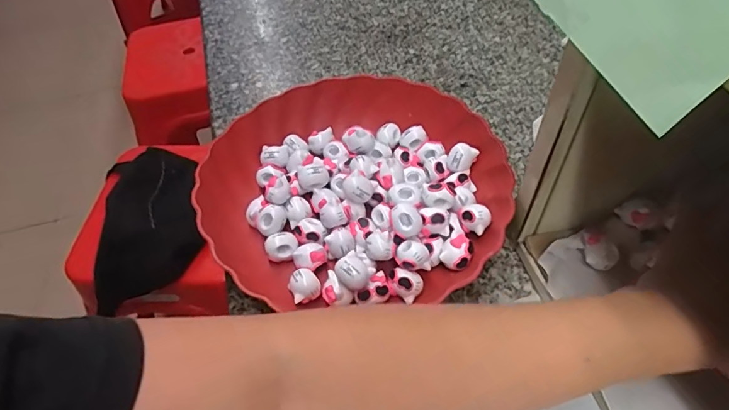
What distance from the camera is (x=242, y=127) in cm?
42.3

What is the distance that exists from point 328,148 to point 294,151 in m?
0.032

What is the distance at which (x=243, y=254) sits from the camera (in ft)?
1.249

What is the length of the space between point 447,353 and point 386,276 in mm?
118

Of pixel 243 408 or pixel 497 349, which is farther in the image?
pixel 497 349

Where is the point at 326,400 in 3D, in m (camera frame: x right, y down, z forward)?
(-0.018, 0.093, 0.223)

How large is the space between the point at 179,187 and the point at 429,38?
0.467 m

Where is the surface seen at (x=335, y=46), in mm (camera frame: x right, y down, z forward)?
(-37, -201, 590)

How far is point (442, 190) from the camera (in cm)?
36.2

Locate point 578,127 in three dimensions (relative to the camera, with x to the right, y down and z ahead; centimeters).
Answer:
(12.4, -4.5, 27.2)

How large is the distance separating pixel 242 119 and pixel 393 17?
31.4 cm

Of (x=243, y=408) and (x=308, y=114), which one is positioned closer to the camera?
(x=243, y=408)

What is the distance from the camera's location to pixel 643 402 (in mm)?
281

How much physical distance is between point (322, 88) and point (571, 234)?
0.844 feet

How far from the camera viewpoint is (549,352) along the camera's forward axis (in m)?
0.237

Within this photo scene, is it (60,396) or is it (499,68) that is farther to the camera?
(499,68)

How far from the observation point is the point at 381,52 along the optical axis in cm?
58.0

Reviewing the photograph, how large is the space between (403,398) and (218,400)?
3.47 inches

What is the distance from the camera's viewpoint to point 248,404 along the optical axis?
20.8 cm

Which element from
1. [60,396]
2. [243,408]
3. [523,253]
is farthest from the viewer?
[523,253]

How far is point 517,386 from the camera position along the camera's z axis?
0.237 metres

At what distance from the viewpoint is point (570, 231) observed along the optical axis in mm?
357

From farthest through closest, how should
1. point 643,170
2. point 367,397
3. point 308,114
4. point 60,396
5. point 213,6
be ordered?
point 213,6, point 308,114, point 643,170, point 367,397, point 60,396
